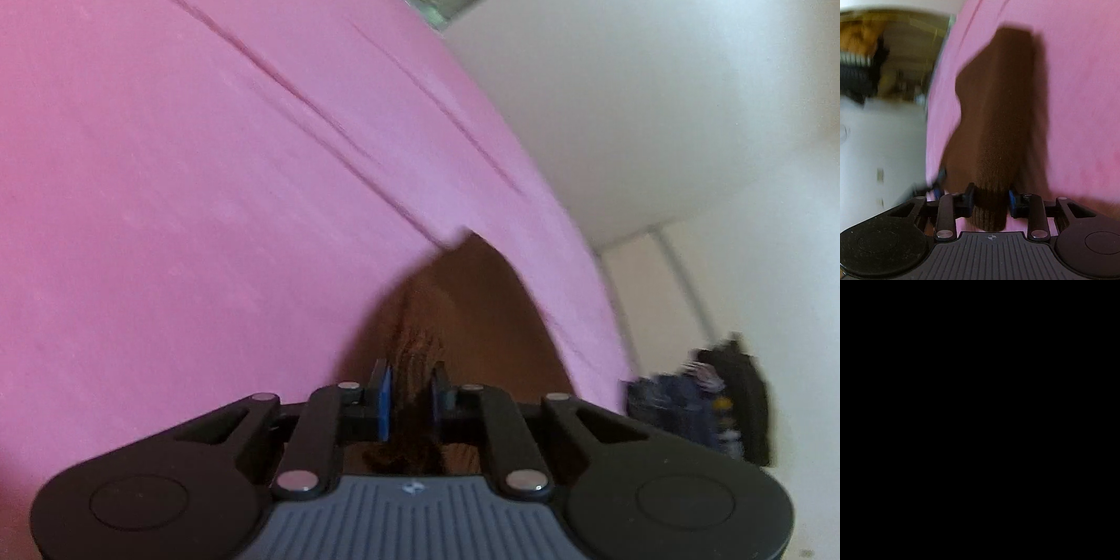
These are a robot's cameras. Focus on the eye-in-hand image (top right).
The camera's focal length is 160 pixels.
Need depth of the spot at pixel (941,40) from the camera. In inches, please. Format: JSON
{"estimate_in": 59.7}
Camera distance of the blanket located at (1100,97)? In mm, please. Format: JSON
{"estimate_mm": 120}
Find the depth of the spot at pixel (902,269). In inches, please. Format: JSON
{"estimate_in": 1.3}
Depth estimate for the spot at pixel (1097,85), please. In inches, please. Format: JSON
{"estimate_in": 4.8}
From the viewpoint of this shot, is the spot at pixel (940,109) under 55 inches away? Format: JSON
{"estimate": true}
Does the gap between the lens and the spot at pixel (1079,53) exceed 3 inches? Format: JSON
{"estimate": true}
